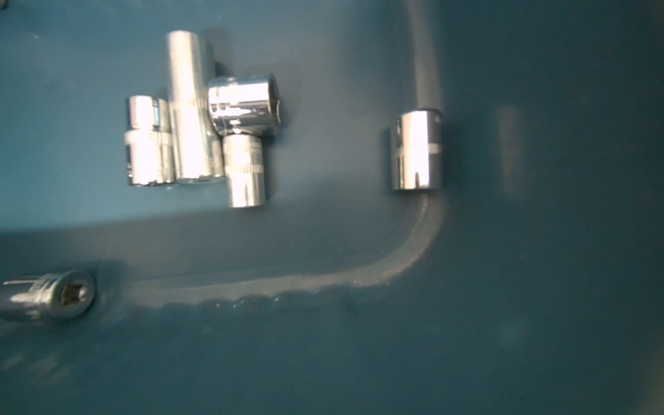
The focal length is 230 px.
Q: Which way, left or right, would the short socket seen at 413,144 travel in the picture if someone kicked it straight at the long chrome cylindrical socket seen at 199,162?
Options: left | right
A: left
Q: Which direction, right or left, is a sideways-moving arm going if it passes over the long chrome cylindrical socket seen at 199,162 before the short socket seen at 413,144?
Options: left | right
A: right
